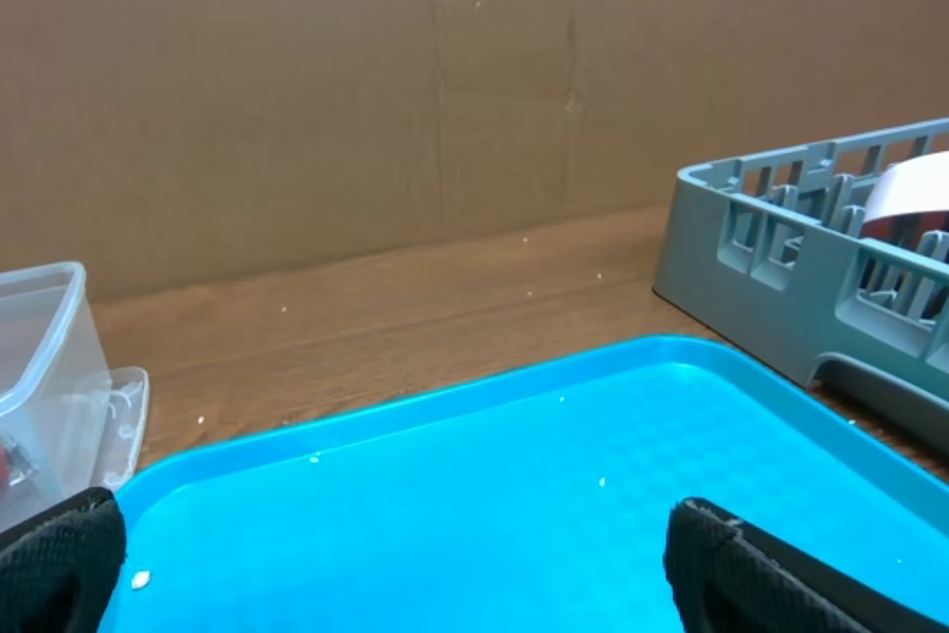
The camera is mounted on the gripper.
The z-distance from the camera to the grey dish rack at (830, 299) is 34.4 cm.
Relative to the end effector, the grey dish rack falls on the right.
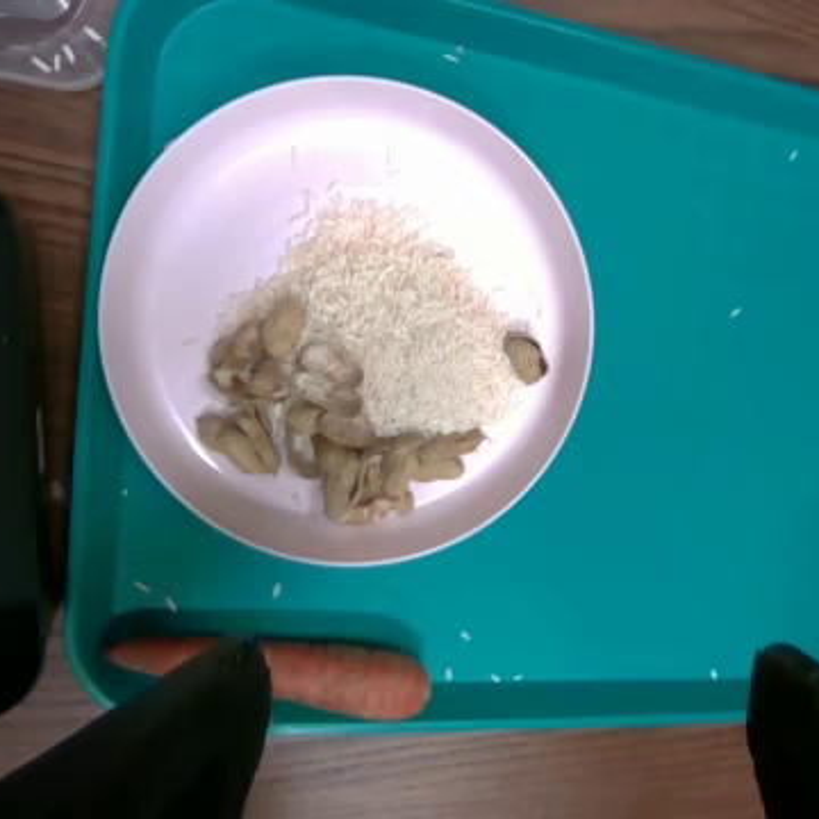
The z-distance from the camera to the tray at (683, 553) is 36.1 cm.
Relative to the end effector, the tray at (683, 553) falls on the right.
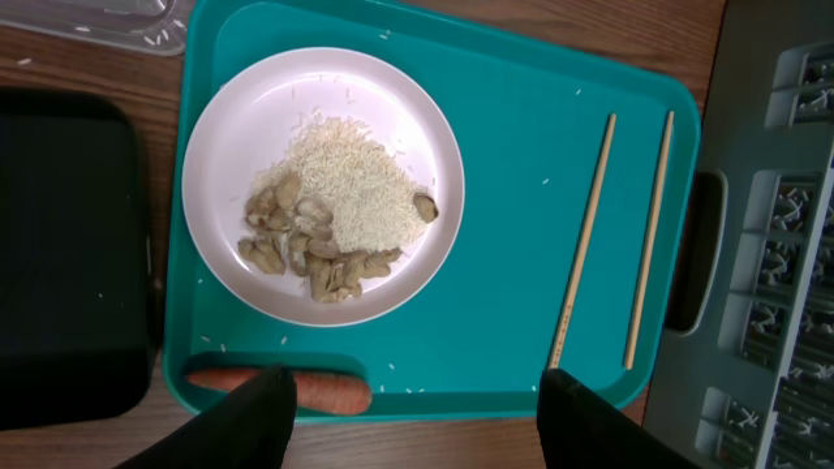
The z-distance from the camera to the tray at (450, 356) is 34.8 cm.
Relative to the end effector, the tray at (450, 356) falls on the right.
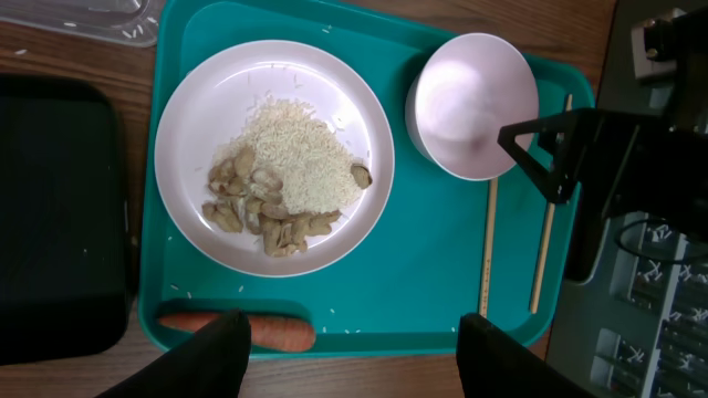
The z-distance from the camera to the tray at (384, 302) is 34.9 cm.
Relative to the end effector, the bowl at (472, 94) falls on the right.
